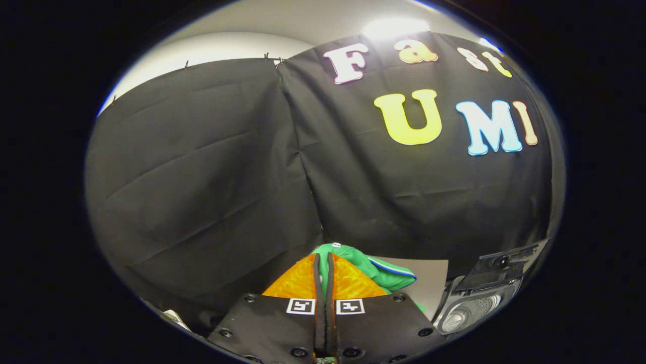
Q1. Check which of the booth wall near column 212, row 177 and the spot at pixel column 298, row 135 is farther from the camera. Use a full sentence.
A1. In terms of distance to the camera, between the booth wall near column 212, row 177 and the spot at pixel column 298, row 135 the larger belongs to the spot at pixel column 298, row 135.

